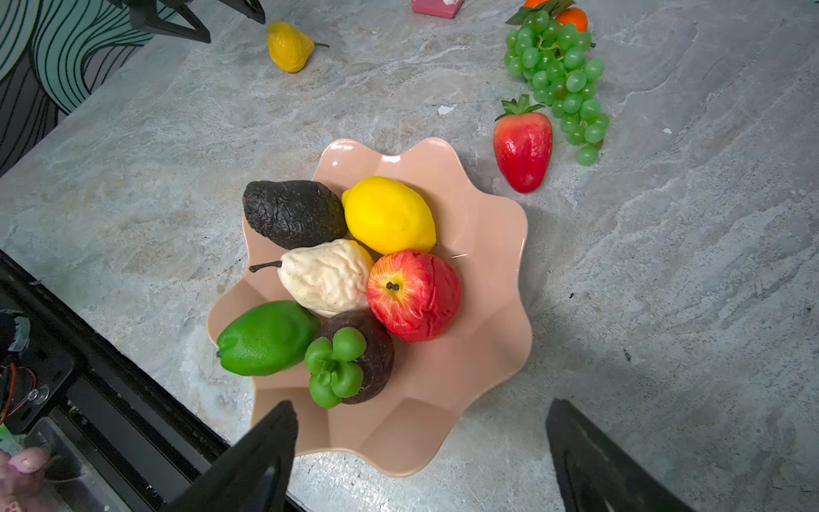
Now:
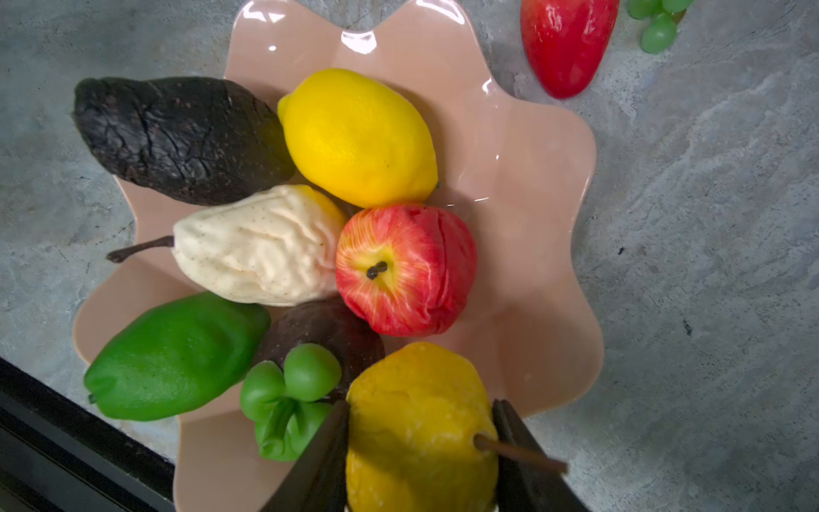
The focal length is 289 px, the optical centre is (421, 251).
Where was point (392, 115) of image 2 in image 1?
[407, 201]
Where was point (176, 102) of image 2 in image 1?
[293, 192]
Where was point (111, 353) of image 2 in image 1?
[237, 324]
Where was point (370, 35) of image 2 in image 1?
[398, 157]
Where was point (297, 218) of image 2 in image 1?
[347, 257]
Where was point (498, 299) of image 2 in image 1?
[475, 320]
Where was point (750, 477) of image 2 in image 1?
[694, 487]
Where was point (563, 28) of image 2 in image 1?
[517, 153]
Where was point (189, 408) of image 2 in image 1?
[269, 368]
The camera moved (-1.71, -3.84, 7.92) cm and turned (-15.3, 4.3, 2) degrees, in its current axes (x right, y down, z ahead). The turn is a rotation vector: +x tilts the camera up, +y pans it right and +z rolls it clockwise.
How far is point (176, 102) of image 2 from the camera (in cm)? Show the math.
Match in image 1: (293, 192)
Lens distortion: small, but non-square pixels can throw off triangulation
Depth ≈ 12.0 cm
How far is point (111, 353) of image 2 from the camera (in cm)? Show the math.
Match in image 1: (237, 324)
Lens distortion: small
Corrected for the turn = (237, 324) rotated by (15.3, -4.3, -2) degrees = (213, 254)
Disparity in x = 213 - 111 = 102 px
Pixels from centre = 213 - 421 = -208 px
Depth = (focal length × move right - pixels from centre × move ahead) / disparity = (289 × (-1.71) - (-208) × 7.92) / 102 = (-494.19 - (-1647.36)) / 102 = 1153.17 / 102 = 11.3 cm
